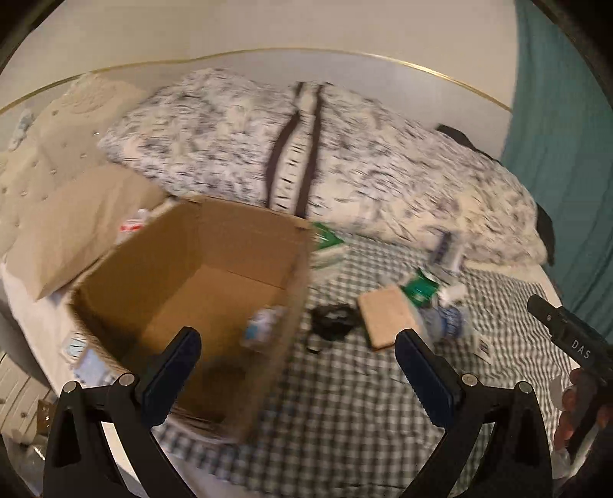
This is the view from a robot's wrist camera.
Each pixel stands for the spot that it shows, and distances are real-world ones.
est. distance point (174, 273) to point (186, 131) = 506 millimeters
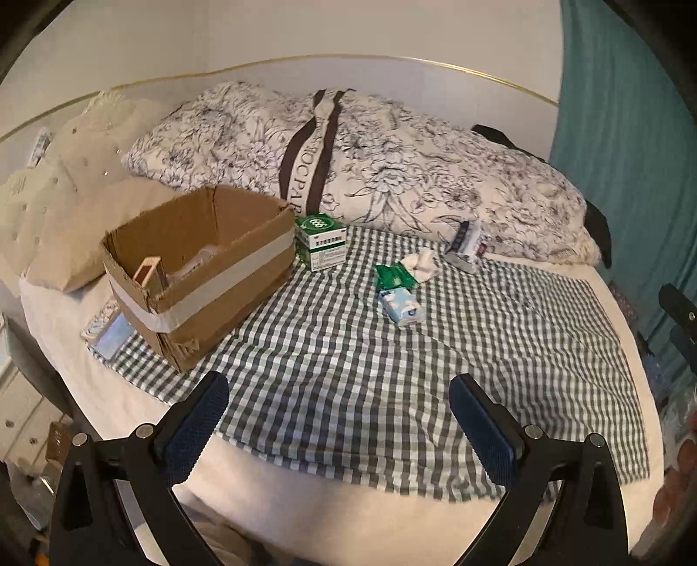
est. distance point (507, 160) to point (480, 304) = 574 millimeters
